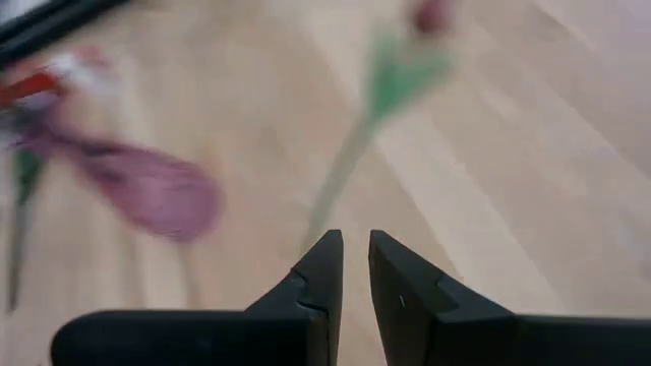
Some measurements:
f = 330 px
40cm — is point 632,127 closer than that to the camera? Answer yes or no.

Yes

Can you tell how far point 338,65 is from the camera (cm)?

Approx. 31.8cm

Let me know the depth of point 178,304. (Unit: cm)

Approx. 26.4cm

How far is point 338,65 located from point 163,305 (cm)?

Approx. 26.4cm

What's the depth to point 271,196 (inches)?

Approx. 11.1in

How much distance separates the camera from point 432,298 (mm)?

Approx. 62mm

